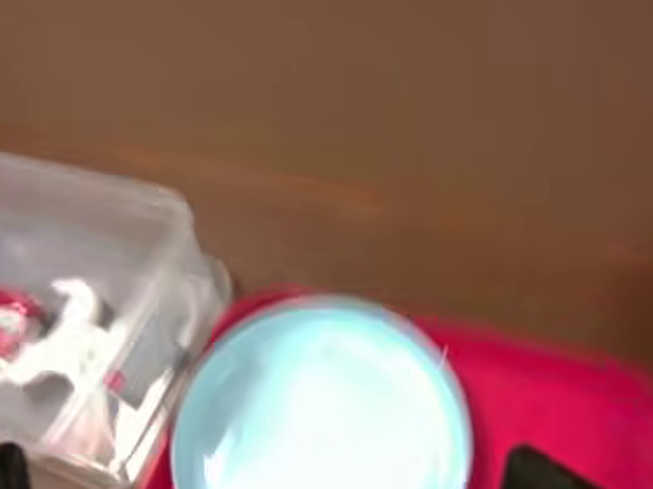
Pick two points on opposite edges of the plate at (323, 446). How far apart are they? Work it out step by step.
Real size ≈ 18.6 cm
Edge pixels: (173, 437), (470, 437)
Size in pixels = 470 - 173 = 297 px
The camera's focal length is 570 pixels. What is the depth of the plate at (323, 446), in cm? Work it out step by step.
Depth = focal length · real size / size in pixels = 570 · 18.6 / 297 = 35.7 cm
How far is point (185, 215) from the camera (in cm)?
36.6
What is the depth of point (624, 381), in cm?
34.6
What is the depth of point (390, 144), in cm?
42.3
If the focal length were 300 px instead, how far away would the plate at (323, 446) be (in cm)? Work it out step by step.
Depth = focal length · real size / size in pixels = 300 · 18.6 / 297 = 18.8 cm
